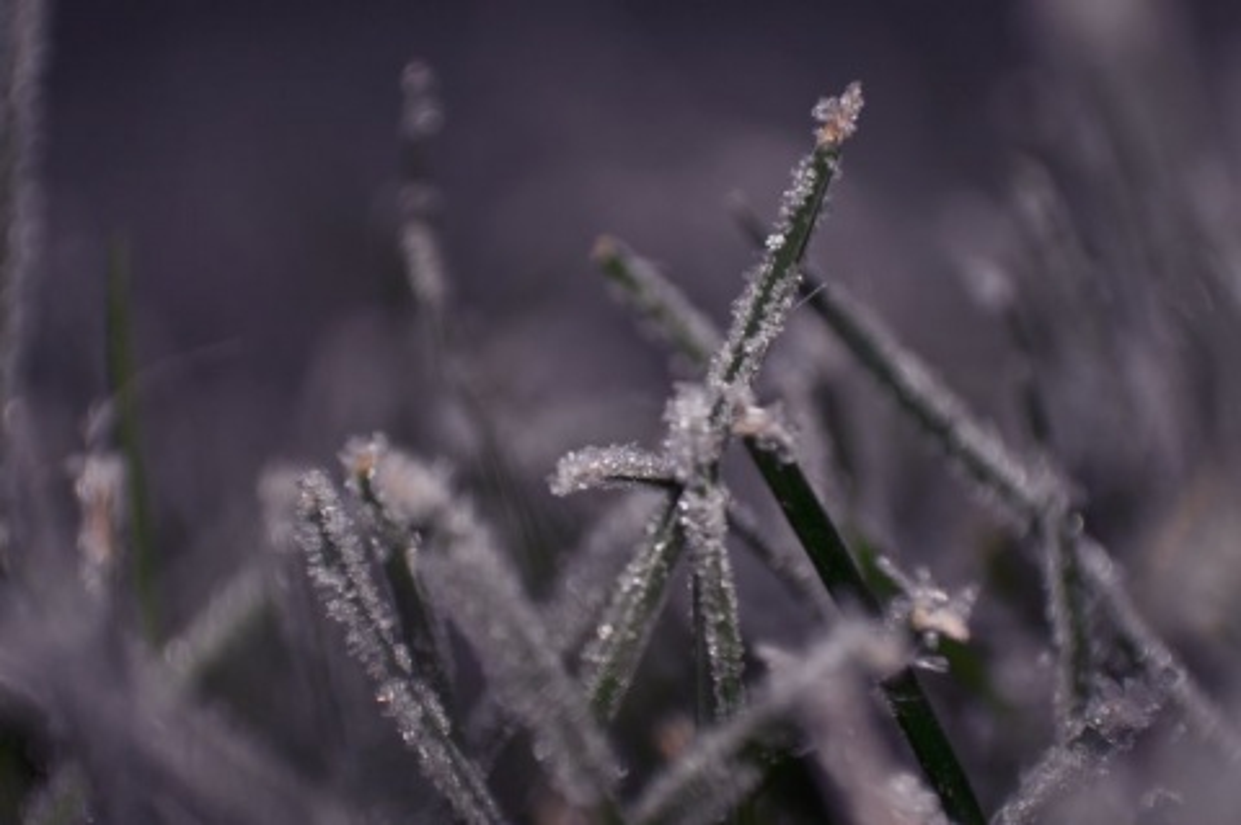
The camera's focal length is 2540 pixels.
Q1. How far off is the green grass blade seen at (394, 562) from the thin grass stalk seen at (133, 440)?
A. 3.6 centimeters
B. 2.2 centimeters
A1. A

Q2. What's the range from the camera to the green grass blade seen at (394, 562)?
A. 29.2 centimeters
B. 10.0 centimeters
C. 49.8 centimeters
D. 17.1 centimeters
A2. D

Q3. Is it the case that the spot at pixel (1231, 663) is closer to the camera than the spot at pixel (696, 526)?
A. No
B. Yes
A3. A

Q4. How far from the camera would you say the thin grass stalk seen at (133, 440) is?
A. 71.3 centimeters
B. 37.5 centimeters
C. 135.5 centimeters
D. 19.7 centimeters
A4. D

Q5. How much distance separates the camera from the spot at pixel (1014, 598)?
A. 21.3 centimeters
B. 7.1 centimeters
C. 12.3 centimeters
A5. A

